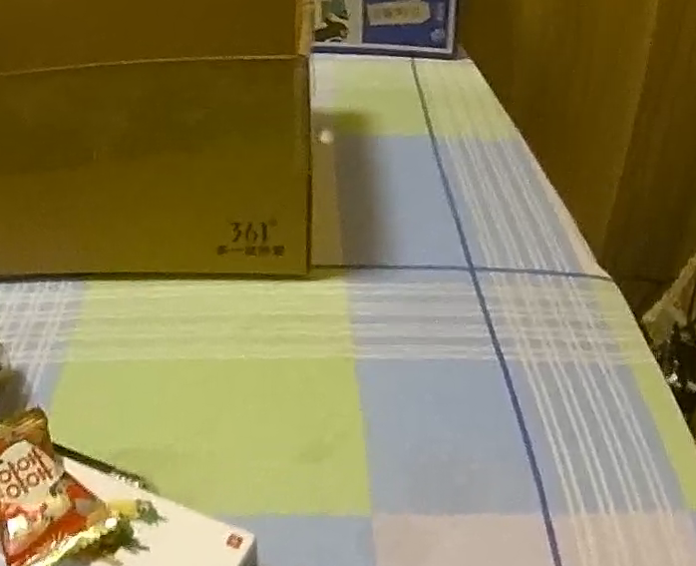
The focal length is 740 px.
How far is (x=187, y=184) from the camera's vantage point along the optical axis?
0.384 meters

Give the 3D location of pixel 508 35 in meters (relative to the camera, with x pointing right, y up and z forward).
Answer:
(0.192, 0.292, 0.828)

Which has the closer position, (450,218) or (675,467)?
(675,467)

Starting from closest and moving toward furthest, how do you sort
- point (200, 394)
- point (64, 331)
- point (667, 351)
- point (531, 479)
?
point (531, 479)
point (200, 394)
point (64, 331)
point (667, 351)

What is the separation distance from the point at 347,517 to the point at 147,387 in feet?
0.396

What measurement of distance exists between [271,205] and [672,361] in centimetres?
56.6

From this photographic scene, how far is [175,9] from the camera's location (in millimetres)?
526

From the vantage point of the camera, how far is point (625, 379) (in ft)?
1.235

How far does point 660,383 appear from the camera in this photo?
376 mm

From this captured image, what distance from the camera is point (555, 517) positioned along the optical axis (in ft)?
0.984

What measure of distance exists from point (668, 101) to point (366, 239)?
25.26 inches

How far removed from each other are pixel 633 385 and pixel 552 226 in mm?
149

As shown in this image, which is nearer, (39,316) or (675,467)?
(675,467)

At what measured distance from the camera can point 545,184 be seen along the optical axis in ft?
1.767

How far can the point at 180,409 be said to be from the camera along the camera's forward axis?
33.8cm

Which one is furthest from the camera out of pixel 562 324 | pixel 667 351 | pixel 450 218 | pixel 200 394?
pixel 667 351

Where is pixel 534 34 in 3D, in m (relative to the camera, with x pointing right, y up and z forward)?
(0.226, 0.297, 0.831)

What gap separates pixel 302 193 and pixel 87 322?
0.135 meters

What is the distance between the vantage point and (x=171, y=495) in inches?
11.66

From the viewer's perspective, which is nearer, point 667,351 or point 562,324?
point 562,324

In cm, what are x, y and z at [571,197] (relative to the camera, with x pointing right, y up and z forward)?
(30.2, 12.3, 97.2)

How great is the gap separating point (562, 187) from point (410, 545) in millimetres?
761

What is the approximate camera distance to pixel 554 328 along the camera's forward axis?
0.406m
